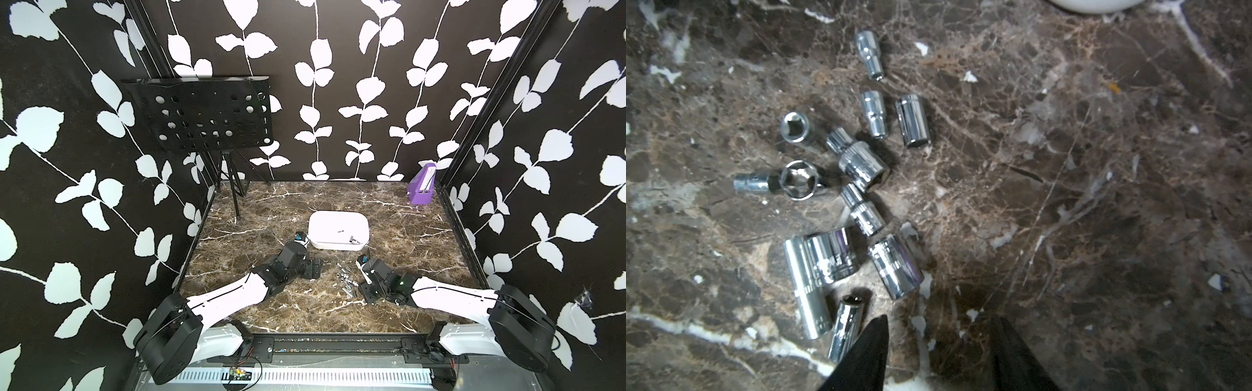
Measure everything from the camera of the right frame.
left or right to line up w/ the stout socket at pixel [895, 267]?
left
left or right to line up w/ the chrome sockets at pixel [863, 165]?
left
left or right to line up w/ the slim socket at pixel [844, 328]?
left
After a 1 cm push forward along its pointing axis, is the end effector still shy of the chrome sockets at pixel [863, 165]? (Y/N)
Y
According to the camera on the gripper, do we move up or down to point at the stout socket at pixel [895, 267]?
up
